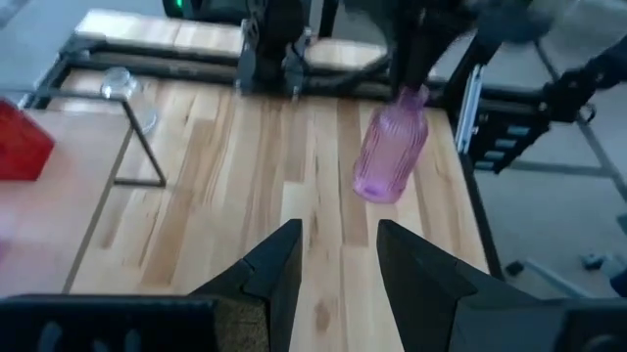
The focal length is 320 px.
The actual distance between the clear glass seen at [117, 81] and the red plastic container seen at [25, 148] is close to 20.6 cm.
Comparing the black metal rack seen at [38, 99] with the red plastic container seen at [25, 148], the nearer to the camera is the red plastic container.
